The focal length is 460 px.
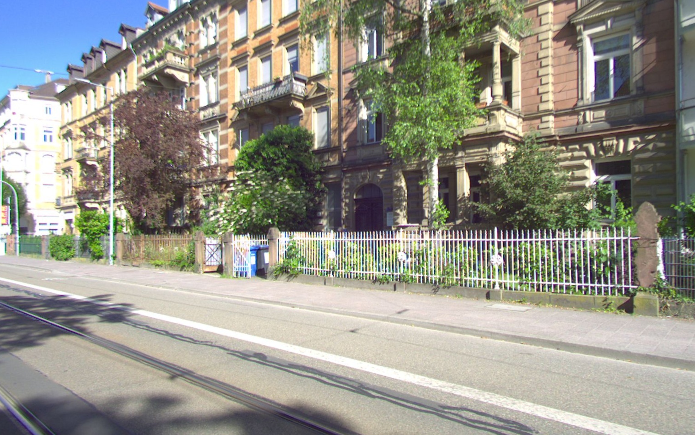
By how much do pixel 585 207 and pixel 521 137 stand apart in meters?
3.32

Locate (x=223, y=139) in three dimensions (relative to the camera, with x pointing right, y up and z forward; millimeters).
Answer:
(-7361, 4504, 27528)

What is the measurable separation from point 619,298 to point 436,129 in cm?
597

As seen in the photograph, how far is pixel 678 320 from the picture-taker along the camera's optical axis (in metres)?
6.97

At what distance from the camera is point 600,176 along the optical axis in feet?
37.6

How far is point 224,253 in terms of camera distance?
18267 mm

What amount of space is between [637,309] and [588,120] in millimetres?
7900

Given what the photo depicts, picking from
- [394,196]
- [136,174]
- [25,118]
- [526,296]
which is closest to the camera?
[526,296]

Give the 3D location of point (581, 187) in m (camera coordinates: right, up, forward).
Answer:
(7.22, 0.91, 13.87)

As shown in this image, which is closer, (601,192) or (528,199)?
(601,192)

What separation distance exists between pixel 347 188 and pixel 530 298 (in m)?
12.4

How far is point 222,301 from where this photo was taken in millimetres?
10623

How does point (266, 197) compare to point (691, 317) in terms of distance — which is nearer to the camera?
point (691, 317)

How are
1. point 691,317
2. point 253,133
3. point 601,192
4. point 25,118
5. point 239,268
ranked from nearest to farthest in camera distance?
point 691,317 < point 601,192 < point 239,268 < point 253,133 < point 25,118

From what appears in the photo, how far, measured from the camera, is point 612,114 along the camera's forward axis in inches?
524

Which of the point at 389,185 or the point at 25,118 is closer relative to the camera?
the point at 389,185

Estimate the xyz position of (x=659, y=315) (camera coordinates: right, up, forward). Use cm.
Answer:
(513, -156, 731)

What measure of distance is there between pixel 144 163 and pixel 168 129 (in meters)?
2.85

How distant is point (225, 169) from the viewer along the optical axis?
25899 mm

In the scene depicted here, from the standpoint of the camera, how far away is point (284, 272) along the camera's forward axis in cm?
1403

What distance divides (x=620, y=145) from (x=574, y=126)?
1450 mm

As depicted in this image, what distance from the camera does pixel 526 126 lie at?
48.8ft

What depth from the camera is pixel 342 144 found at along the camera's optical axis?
20.8m
